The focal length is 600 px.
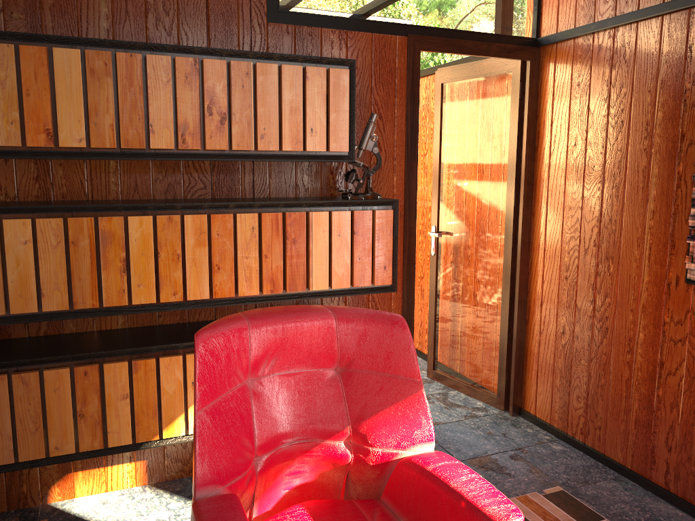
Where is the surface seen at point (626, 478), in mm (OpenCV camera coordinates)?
(1214, 951, 2623)

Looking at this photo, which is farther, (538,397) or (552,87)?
(538,397)

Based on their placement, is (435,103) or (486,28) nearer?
(486,28)

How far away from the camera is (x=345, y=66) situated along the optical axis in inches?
91.3

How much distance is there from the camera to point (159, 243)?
6.94 ft

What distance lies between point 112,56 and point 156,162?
0.48 m

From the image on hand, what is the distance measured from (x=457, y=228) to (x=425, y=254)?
2.08 feet

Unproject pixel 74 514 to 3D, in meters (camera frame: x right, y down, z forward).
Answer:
(-1.05, 0.98, 2.33)

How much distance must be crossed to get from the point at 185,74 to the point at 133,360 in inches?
40.1

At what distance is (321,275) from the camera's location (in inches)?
93.5

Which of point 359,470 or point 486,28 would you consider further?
point 486,28

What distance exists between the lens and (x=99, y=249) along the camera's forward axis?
207 centimetres

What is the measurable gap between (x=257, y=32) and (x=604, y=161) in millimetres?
1597

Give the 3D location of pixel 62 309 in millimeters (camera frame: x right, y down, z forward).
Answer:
(-958, 163, 2025)

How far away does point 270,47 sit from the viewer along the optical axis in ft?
8.14

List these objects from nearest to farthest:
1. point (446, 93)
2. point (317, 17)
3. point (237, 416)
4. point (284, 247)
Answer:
1. point (237, 416)
2. point (284, 247)
3. point (317, 17)
4. point (446, 93)

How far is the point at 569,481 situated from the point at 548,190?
1.36 m

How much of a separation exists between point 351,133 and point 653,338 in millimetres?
1497

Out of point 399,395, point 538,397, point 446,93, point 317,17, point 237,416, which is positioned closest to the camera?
point 237,416

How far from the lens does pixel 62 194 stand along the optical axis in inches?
89.0

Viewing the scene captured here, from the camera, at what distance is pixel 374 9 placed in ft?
8.73

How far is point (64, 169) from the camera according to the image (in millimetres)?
2251

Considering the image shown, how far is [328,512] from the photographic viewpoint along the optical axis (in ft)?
4.98
